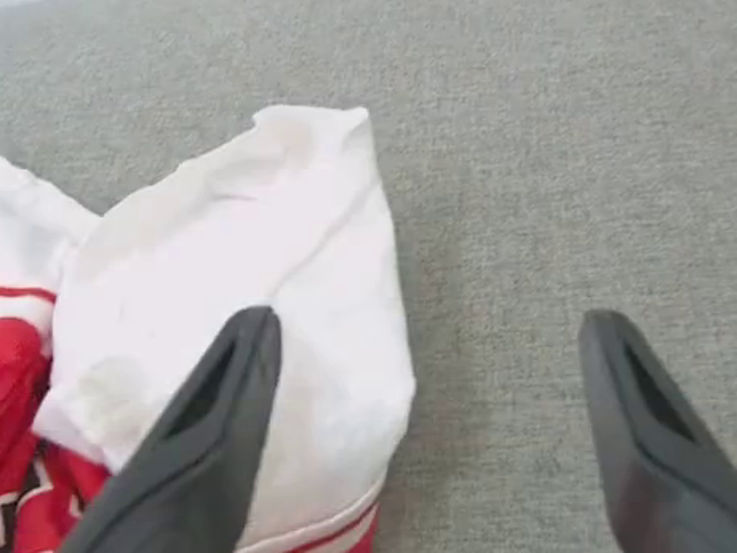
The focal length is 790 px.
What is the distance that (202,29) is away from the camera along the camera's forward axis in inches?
15.09

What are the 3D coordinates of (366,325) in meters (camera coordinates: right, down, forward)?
(-0.001, 0.012, 0.198)

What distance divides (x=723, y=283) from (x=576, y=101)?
95mm

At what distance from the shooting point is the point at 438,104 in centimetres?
29.8

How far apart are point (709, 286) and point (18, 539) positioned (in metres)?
0.19

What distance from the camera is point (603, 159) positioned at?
0.26 meters

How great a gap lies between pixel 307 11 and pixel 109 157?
0.12 meters

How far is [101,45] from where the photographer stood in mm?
395

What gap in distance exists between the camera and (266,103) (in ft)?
1.06

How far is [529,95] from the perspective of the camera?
0.29 meters

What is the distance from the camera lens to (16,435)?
197 millimetres

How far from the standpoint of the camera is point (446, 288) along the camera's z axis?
0.795 feet

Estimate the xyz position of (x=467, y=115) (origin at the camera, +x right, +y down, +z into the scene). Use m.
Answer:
(0.036, -0.060, 0.289)

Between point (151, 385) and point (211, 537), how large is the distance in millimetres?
102

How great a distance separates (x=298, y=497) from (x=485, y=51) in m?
0.20

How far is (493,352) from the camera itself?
0.23 meters

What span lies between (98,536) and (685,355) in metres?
0.17

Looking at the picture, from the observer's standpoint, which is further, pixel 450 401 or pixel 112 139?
pixel 112 139

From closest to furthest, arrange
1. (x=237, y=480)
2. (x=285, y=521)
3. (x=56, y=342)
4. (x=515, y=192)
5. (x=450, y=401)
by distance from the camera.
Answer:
(x=237, y=480) < (x=285, y=521) < (x=56, y=342) < (x=450, y=401) < (x=515, y=192)

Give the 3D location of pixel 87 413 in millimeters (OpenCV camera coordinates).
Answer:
(-61, 29, 178)

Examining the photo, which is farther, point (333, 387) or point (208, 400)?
point (333, 387)

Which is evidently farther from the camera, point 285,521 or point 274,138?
point 274,138

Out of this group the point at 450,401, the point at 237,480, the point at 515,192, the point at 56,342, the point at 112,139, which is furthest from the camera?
the point at 112,139
